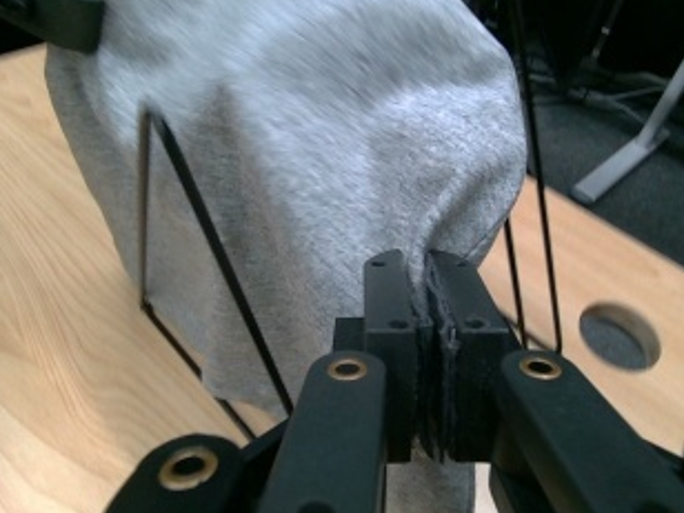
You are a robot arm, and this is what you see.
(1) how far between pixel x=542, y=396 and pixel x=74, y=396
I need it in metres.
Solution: approx. 0.263 metres
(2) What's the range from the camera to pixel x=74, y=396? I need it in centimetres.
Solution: approx. 25.8 centimetres
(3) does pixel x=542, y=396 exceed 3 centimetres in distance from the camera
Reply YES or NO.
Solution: YES
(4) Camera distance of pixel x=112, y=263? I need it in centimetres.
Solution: approx. 31.6 centimetres
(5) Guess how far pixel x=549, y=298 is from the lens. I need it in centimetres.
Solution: approx. 30.3 centimetres
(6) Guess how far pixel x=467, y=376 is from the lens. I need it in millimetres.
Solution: approx. 75 millimetres
